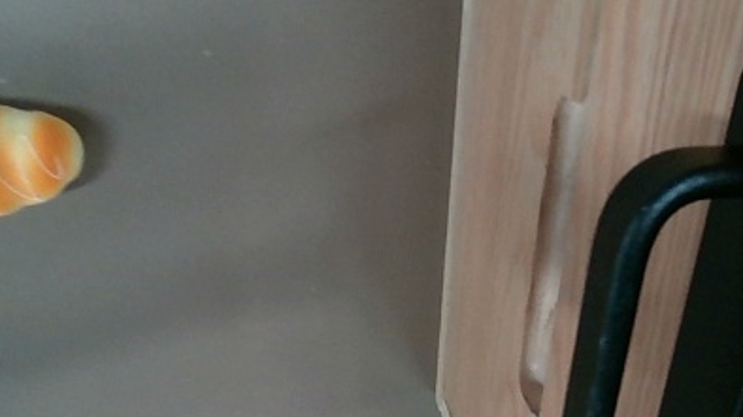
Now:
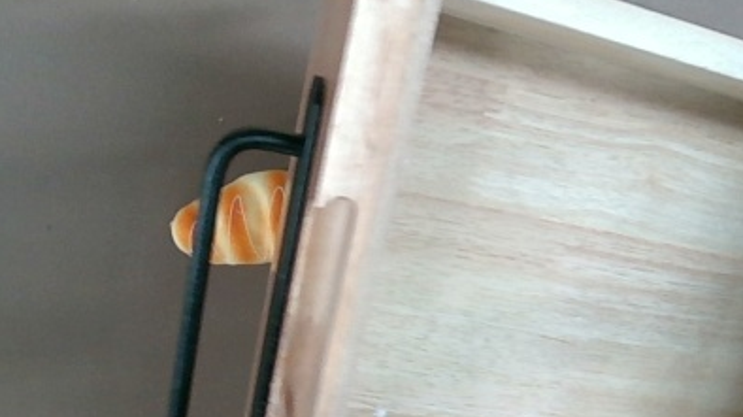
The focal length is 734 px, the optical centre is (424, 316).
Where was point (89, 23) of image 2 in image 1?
out of view
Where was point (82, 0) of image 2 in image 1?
out of view
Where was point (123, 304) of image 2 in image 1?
out of view
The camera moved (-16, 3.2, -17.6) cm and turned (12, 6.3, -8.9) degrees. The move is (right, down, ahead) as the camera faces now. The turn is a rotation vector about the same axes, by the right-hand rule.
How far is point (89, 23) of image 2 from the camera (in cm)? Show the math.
Match in image 1: out of view, so can't triangulate
Depth by eye ≈ 45.4 cm
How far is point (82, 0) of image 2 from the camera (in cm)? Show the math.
Match in image 1: out of view, so can't triangulate
Depth by eye ≈ 45.0 cm
